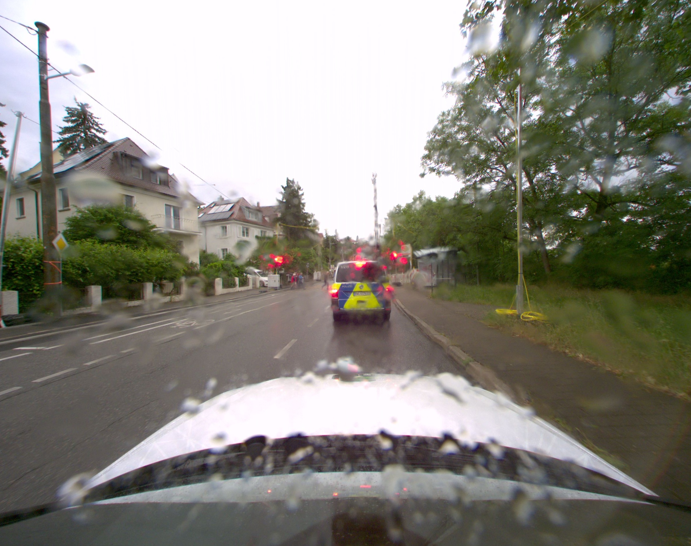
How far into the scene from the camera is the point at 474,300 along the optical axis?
455 inches

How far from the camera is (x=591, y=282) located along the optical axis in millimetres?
12508

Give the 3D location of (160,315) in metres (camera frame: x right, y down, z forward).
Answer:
(-7.12, 1.60, 10.32)

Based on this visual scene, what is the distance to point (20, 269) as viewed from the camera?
8.36m

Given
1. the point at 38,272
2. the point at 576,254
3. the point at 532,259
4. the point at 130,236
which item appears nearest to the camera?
the point at 38,272

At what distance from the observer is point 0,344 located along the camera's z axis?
6003mm

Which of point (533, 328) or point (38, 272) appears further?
point (38, 272)

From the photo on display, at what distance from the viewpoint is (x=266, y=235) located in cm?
4208

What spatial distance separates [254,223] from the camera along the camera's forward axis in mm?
38903

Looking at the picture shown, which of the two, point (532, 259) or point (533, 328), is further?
point (532, 259)

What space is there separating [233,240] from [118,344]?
104 ft

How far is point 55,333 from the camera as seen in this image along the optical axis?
276 inches

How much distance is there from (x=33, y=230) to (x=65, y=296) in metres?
17.0

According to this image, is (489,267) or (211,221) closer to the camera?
(489,267)

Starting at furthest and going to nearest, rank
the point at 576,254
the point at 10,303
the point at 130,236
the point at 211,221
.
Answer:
the point at 211,221
the point at 130,236
the point at 576,254
the point at 10,303

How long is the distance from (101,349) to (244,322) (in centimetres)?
359

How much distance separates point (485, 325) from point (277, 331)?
540 centimetres

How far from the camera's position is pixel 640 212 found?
11.3 metres

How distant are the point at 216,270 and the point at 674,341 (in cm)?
2074

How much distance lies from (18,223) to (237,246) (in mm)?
18497

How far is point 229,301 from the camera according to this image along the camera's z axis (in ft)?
49.5

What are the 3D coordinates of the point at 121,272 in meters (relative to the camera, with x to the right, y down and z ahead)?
(-9.63, -0.02, 11.55)

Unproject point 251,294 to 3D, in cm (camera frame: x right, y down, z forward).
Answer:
(-684, 156, 1949)
